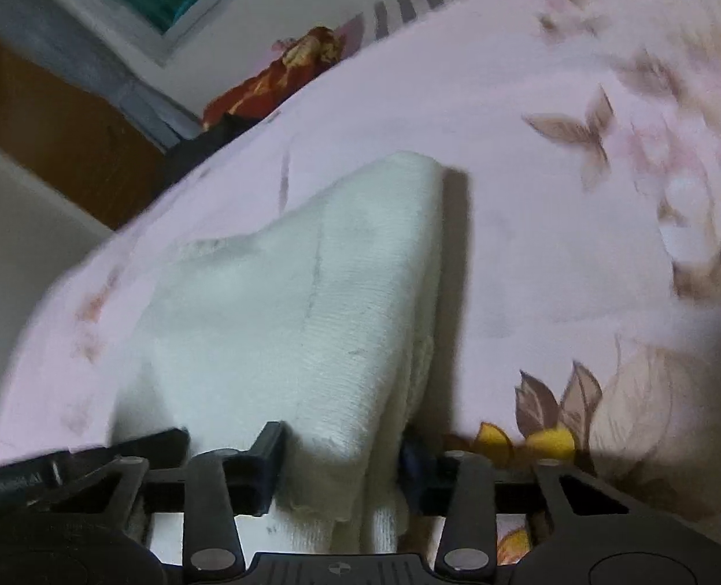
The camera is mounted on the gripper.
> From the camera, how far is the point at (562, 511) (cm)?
About 6.5 centimetres.
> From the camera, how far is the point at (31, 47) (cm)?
About 136.3 centimetres.
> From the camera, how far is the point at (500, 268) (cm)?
About 17.7 centimetres.
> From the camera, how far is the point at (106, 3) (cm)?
About 145.6 centimetres.
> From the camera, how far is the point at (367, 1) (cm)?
About 154.6 centimetres.
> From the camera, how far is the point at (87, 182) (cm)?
About 226.2 centimetres.
